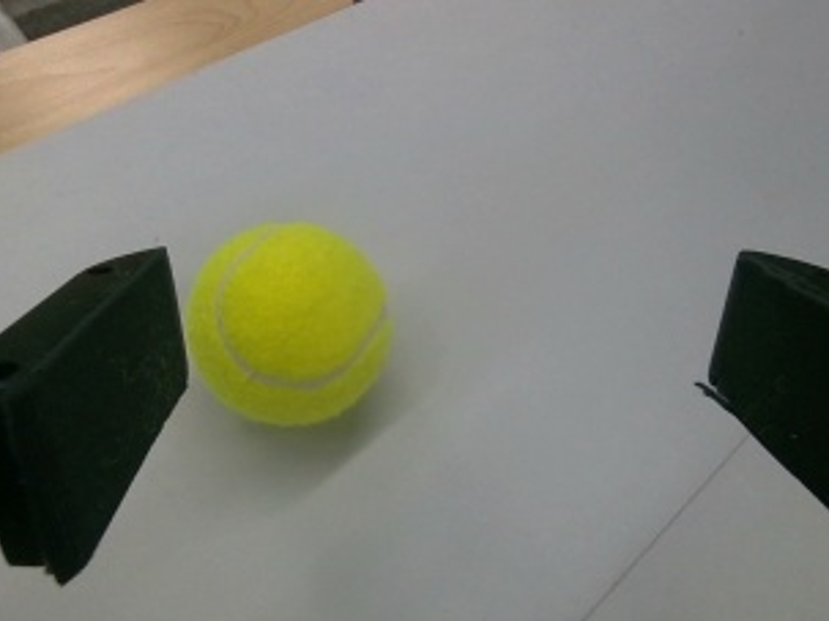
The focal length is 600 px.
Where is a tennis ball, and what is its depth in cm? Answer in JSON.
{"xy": [291, 329], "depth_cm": 16.7}
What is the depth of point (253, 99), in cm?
29.2
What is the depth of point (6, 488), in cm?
6.3
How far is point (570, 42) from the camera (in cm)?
34.2
